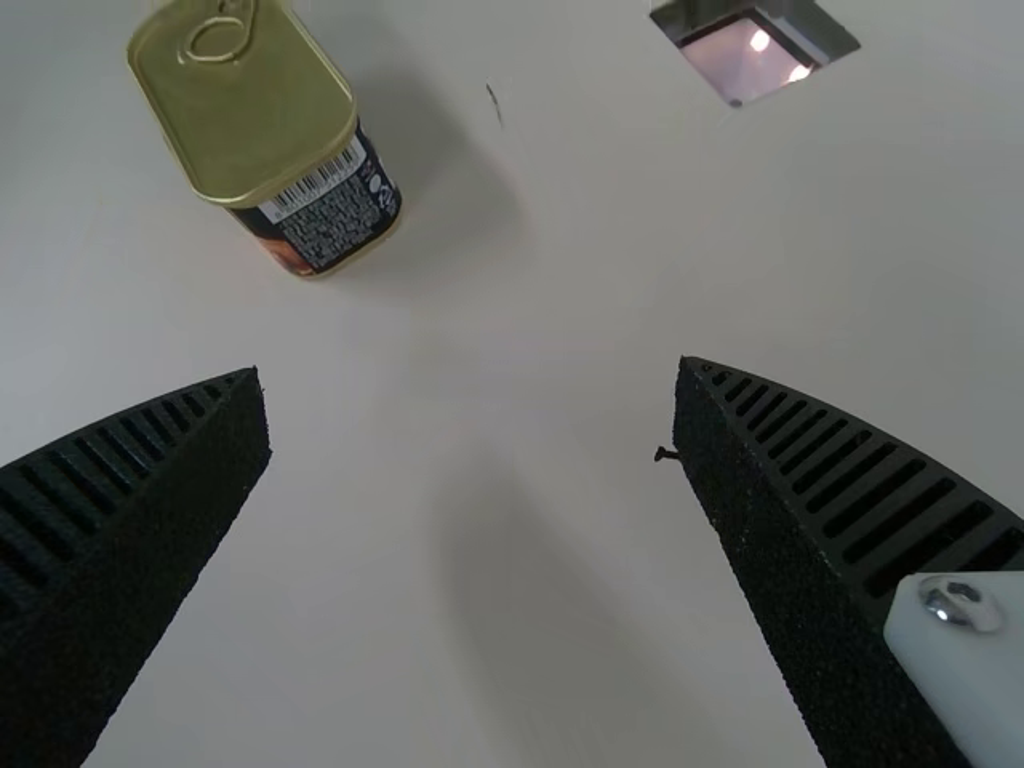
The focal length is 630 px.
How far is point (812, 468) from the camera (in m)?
0.08
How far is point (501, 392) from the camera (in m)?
0.20
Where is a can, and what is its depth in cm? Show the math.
Position in the image: (247, 104)
Endpoints: (184, 173), (346, 82)
Apparent size = sqrt((346 - 184)**2 + (173 - 82)**2) = 186 px
Actual size ~ 5.7 cm
Depth = focal length * actual size / apparent size = 630 * 5.7 / 186 = 19.3 cm
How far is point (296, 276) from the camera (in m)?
0.23
